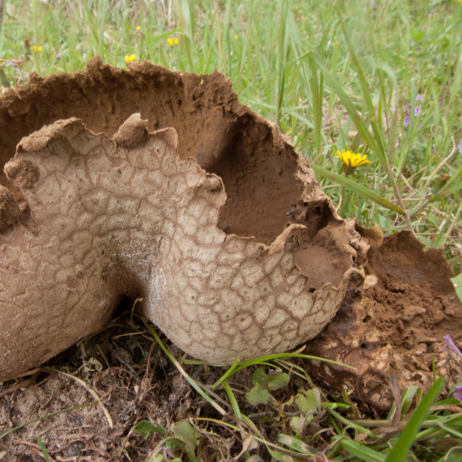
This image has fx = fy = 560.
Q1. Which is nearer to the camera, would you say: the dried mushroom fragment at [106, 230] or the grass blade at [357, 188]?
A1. the dried mushroom fragment

